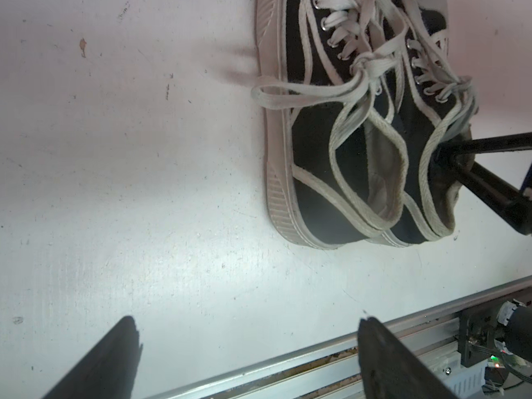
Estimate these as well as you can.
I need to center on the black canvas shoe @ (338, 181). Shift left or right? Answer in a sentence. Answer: To grasp the black canvas shoe @ (338, 181), the jaws have to slide right.
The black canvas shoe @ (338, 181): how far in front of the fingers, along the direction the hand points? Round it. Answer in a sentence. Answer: To be level with the black canvas shoe @ (338, 181), the gripper must still advance 9 cm.
